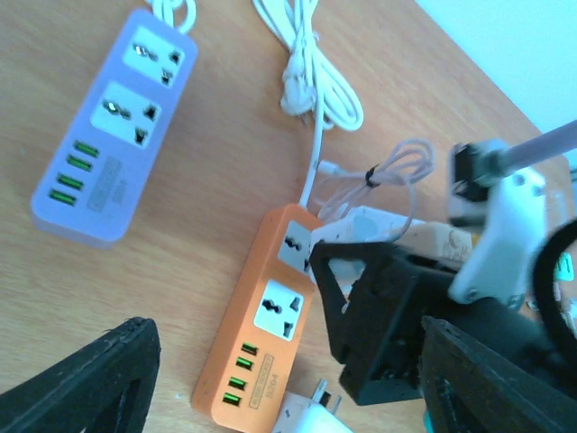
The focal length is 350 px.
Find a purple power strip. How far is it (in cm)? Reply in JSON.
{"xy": [113, 135], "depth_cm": 21.0}
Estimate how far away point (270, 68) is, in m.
0.334
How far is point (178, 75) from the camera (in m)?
0.244
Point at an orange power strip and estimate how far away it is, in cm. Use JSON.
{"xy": [257, 347], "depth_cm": 23.3}
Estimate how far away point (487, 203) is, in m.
0.156
